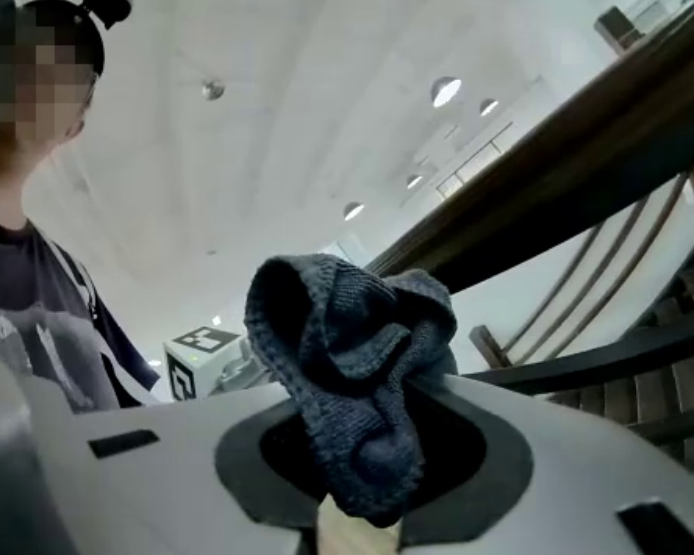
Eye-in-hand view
From the viewpoint of this photo, the spot at pixel (454, 147) is 18 feet away.
The distance between the camera and the spot at pixel (527, 122) comes out to 14 feet.
The photo places the spot at pixel (511, 83) at a depth of 12 feet.
The distance between the lens and the spot at pixel (433, 146) is 17 feet.
